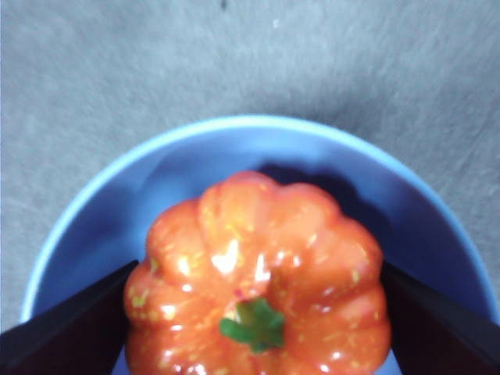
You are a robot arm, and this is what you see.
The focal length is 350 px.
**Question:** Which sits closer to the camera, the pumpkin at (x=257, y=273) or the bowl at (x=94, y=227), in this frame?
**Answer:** pumpkin

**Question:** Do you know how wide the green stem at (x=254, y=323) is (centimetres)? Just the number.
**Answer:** 1.4

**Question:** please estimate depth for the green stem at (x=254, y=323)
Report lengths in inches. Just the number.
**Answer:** 3.5

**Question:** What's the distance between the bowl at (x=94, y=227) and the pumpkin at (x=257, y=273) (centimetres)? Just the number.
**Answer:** 5.8

